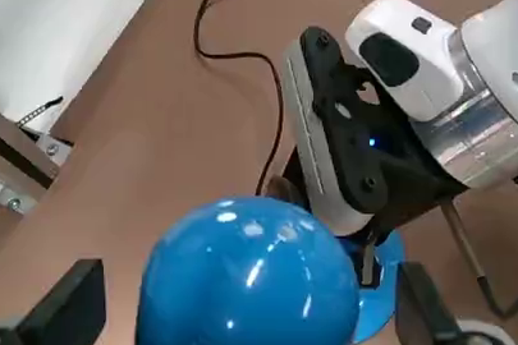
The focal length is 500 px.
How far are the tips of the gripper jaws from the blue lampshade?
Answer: Approximately 4 cm.
